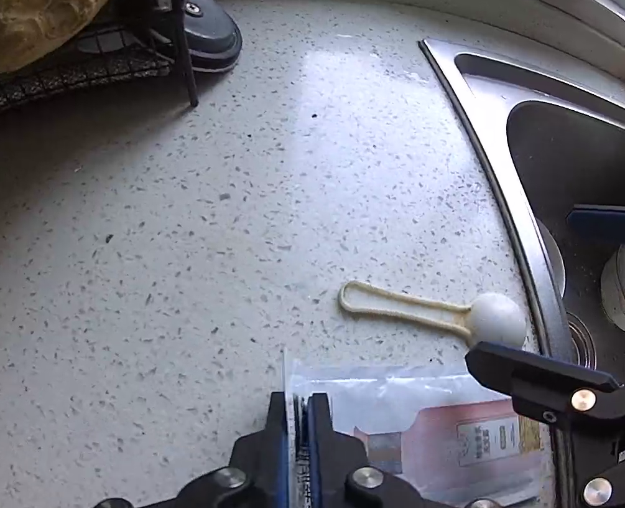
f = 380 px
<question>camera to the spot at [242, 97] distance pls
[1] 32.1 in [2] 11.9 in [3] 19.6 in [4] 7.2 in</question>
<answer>4</answer>
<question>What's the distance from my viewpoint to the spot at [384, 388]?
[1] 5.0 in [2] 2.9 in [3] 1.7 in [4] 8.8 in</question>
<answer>1</answer>
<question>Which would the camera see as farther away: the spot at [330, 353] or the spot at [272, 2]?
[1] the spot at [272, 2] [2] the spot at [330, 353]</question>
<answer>1</answer>
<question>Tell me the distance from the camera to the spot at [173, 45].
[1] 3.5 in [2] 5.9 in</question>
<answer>2</answer>
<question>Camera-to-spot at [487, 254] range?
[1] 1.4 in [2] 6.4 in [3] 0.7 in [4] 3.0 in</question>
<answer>2</answer>
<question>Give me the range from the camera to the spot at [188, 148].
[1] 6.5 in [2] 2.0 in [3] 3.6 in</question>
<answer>1</answer>
